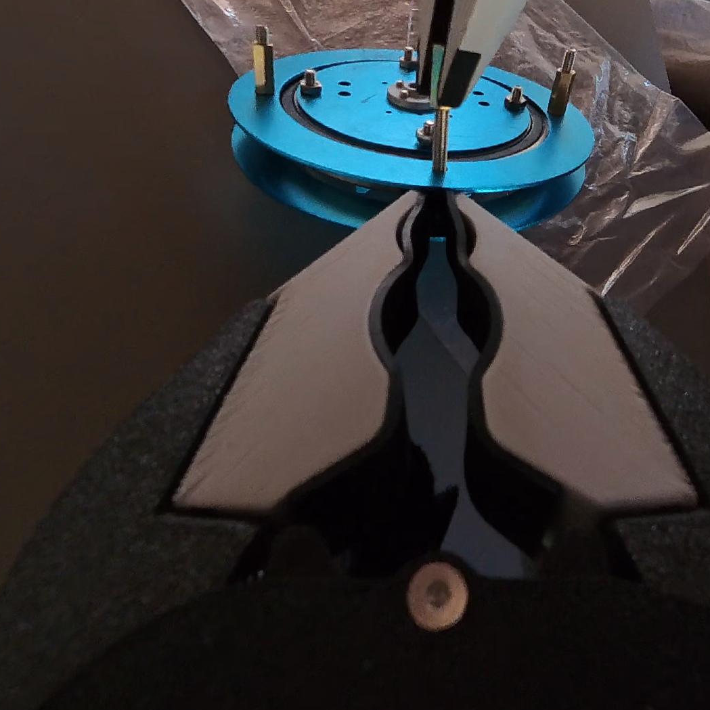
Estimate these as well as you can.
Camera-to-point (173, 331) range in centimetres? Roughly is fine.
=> Somewhere near 18 centimeters.
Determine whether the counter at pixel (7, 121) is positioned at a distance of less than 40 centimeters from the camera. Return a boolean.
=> True
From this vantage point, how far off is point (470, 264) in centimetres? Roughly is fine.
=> Close to 10 centimeters.
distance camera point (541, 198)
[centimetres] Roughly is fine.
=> The camera is 15 centimeters from point (541, 198).
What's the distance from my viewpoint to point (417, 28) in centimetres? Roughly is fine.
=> Depth: 23 centimeters.
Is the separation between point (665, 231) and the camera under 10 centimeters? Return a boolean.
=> False
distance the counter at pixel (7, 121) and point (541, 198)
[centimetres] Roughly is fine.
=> Best guess: 18 centimeters.
